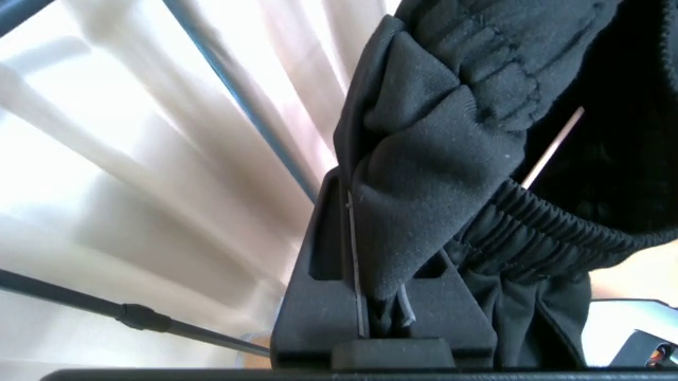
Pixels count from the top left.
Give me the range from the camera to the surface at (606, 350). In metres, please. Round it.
0.81 m.
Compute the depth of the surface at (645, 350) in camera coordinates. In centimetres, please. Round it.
79 cm.
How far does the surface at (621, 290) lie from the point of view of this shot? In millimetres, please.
1028 mm.
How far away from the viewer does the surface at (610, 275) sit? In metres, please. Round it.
1.05 m.
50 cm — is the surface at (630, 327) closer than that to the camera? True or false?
False.
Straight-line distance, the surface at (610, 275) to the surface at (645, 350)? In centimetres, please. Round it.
31 cm.
